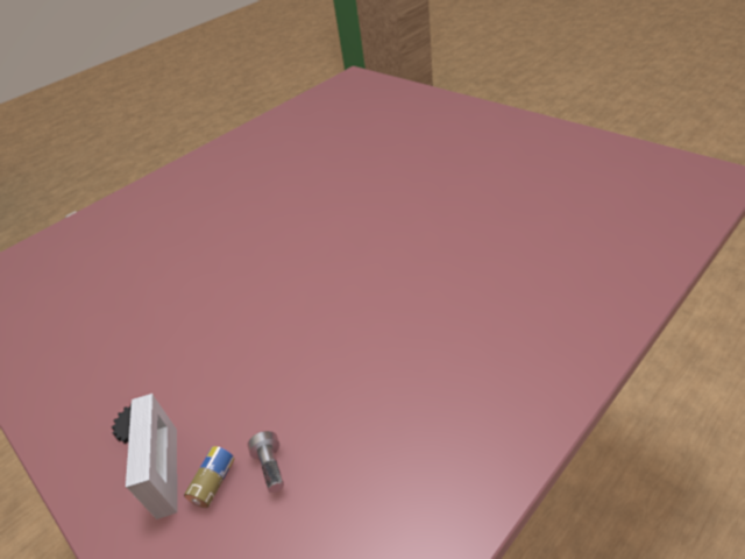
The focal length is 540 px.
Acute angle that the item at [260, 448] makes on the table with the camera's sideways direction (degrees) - 67 degrees
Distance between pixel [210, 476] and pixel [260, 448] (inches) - 2.0 inches
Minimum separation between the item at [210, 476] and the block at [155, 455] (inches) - 0.5 inches
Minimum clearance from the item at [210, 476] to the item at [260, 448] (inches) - 0.6 inches
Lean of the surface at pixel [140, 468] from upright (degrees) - 90 degrees
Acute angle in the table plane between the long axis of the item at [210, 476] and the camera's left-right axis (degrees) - 72 degrees
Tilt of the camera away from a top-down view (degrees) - 47 degrees
